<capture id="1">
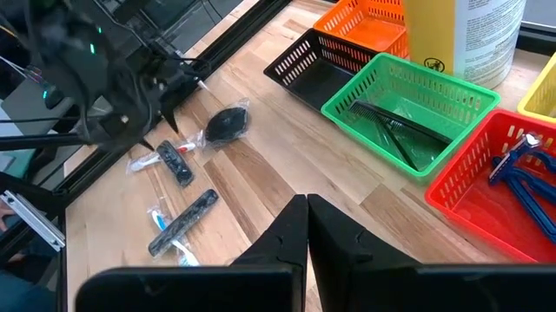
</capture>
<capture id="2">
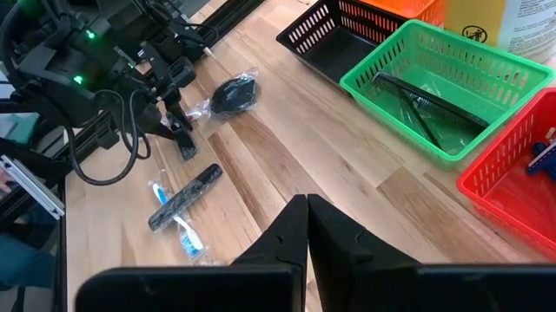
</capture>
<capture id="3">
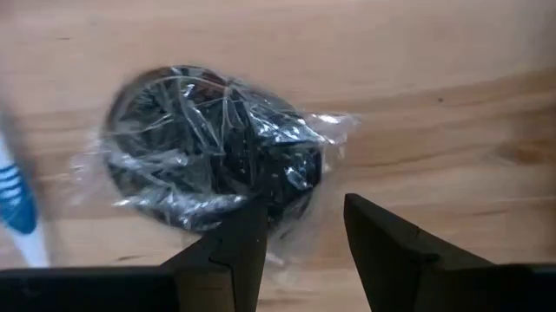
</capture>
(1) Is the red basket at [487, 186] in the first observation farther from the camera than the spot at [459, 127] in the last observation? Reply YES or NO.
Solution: YES
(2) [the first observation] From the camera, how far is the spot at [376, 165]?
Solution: 34.6cm
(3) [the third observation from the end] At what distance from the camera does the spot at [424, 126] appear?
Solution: 33.6cm
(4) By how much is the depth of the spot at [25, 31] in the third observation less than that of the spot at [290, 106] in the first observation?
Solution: 35.0cm
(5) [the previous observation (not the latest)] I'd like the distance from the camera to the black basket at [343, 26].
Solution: 43.9cm
